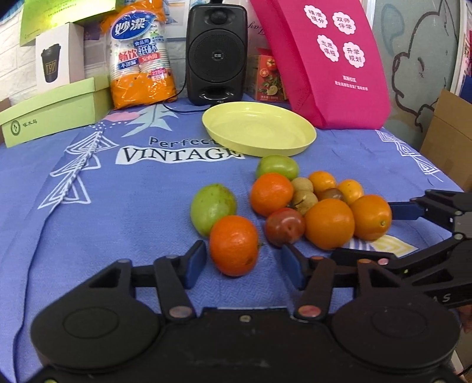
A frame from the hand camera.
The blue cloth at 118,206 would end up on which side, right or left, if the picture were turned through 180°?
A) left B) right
B
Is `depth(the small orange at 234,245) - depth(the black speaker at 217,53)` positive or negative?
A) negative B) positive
A
